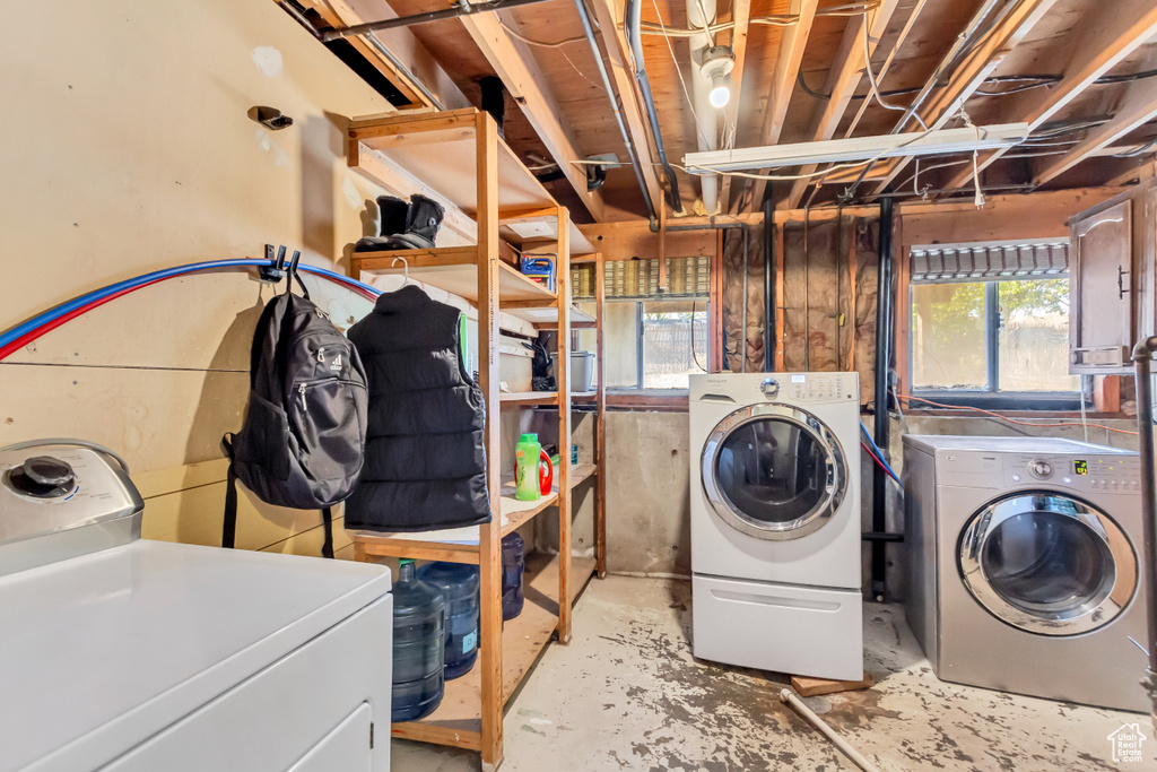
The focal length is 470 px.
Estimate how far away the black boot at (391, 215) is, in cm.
152.9
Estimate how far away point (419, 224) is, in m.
1.54
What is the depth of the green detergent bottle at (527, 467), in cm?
189.1
